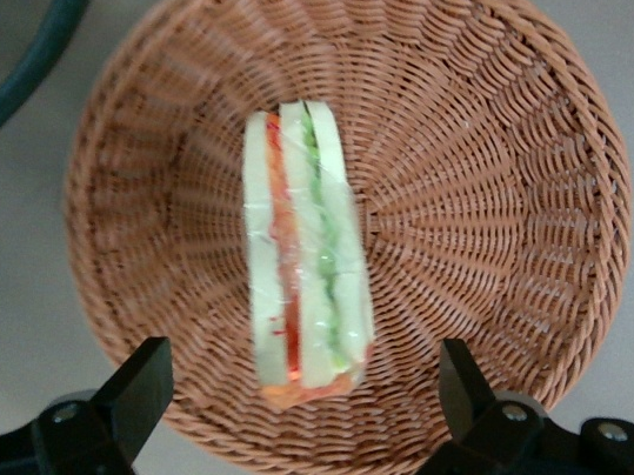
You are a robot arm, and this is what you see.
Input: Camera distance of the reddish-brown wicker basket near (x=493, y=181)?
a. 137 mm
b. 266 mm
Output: b
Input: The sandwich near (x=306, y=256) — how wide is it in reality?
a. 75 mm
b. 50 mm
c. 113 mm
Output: b
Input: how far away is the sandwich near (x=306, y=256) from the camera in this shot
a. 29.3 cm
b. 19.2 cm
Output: b
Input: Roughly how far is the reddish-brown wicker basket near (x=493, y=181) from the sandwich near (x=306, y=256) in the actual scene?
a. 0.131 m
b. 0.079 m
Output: a
